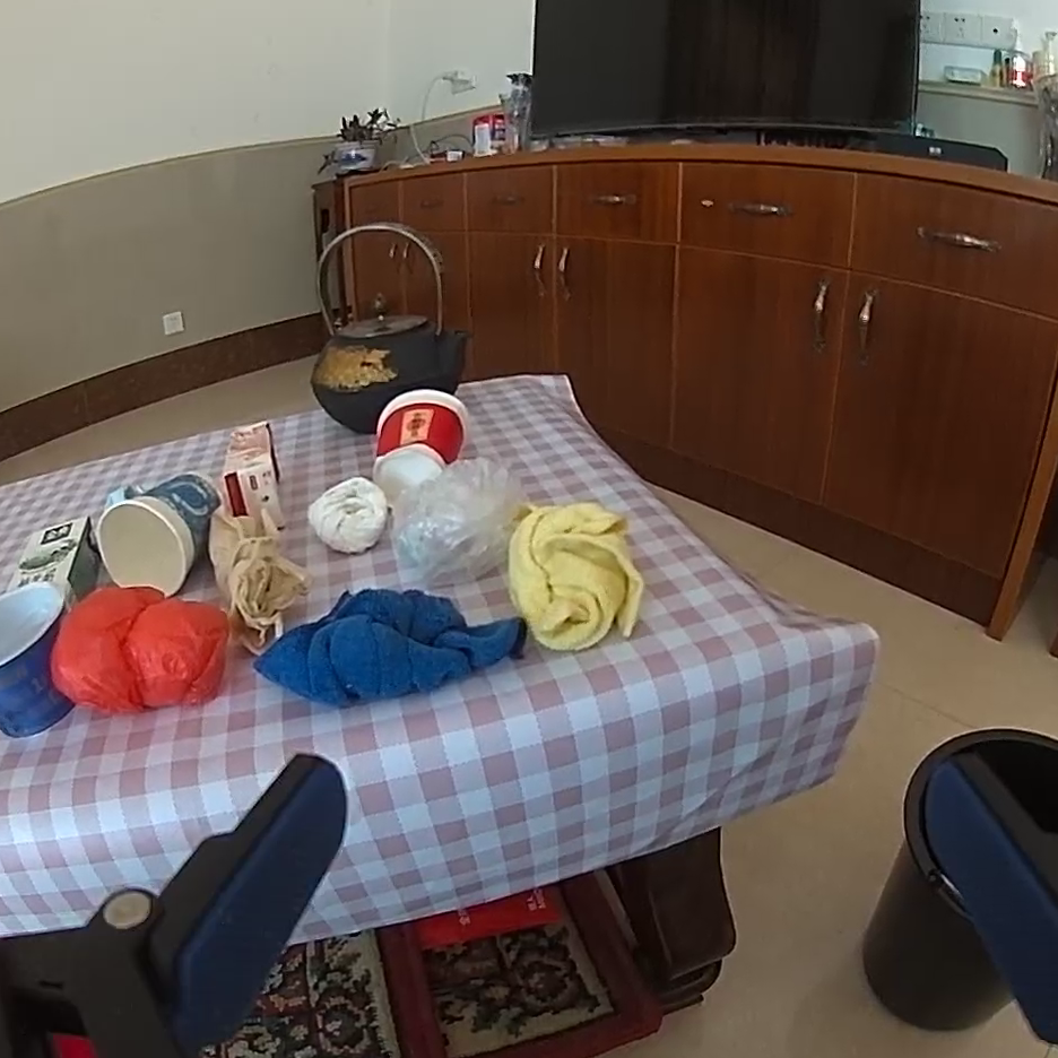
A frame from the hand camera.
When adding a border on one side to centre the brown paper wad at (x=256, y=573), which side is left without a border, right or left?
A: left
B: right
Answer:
B: right
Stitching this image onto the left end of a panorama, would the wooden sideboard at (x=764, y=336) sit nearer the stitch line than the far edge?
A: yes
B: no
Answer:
A: yes
